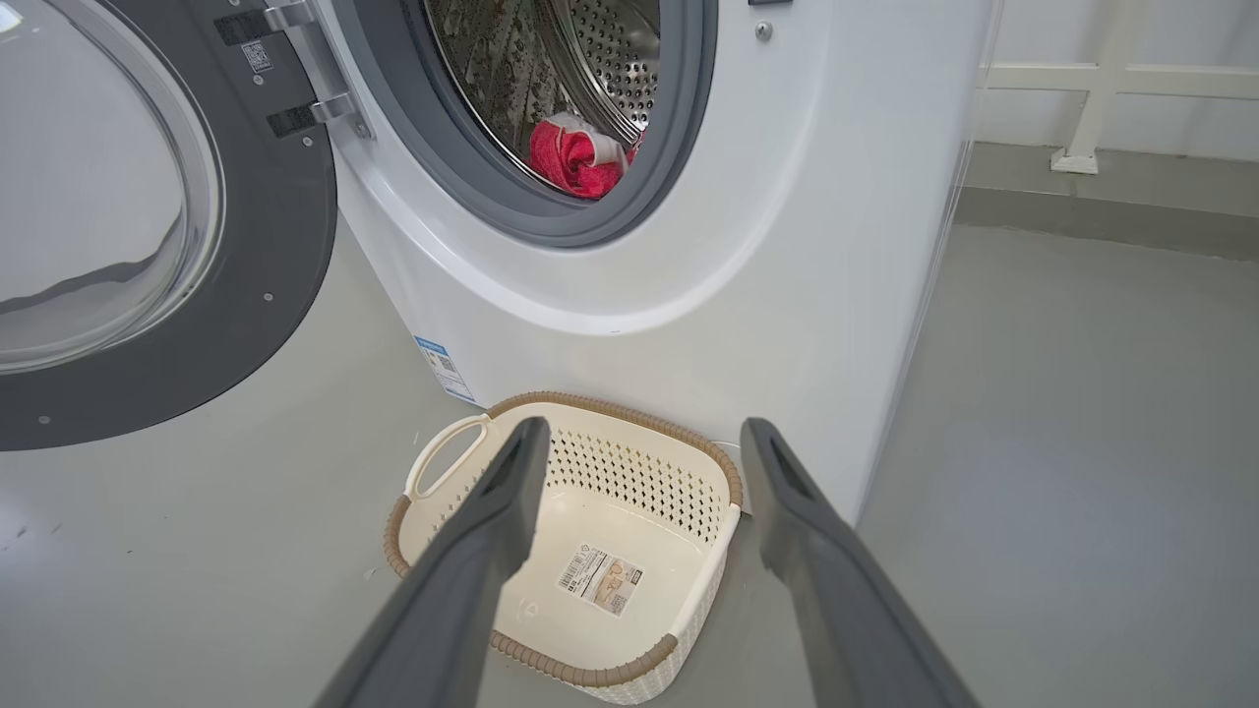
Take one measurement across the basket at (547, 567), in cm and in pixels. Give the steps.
True size ≈ 24.3 cm
Opposite edges: (508, 654), (620, 407)
Size in the image = √((620 - 508)² + (654 - 407)²) = 271 px
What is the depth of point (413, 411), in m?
0.782
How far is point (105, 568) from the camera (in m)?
0.637
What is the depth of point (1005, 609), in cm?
43.0
